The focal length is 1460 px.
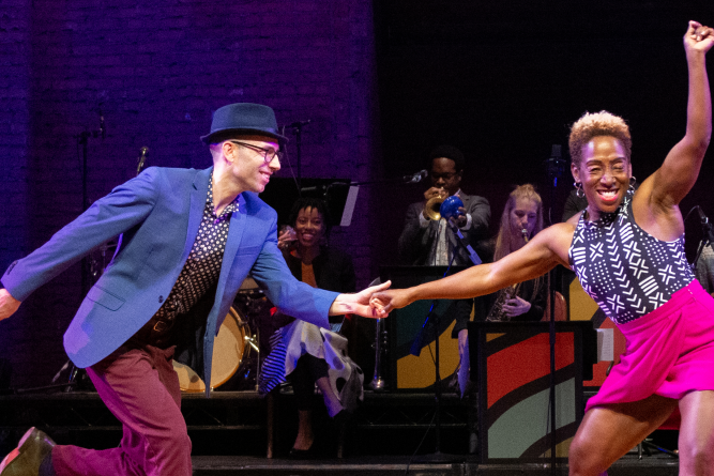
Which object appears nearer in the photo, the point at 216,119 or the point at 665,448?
the point at 216,119

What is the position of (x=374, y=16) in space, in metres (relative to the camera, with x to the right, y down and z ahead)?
(0.13, -1.61, 10.67)

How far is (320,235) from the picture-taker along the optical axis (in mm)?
8553

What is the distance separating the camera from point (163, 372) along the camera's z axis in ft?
17.4

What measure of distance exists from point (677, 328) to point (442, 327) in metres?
3.45

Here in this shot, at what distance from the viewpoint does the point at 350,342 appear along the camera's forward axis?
8.32 m

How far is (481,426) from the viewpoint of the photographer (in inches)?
295

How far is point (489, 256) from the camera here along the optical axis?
8.78m

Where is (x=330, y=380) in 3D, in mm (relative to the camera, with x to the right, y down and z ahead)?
(-142, 761, 7836)

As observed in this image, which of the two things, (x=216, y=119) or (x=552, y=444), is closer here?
(x=216, y=119)

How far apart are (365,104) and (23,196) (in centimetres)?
251

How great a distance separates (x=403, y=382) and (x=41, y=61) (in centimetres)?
402

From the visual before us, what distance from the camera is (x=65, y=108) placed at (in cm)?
1071

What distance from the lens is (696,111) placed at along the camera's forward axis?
459cm

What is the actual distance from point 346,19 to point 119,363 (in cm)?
580

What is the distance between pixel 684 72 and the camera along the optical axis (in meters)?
10.6

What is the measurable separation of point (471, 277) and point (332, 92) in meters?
5.56

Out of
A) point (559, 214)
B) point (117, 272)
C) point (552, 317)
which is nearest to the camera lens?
point (117, 272)

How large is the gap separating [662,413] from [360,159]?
226 inches

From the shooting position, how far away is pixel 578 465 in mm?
4920

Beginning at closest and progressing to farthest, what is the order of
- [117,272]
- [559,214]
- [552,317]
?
[117,272], [552,317], [559,214]

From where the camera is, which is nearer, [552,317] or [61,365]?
[552,317]

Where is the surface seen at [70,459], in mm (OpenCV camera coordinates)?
(-1074, 831, 5543)
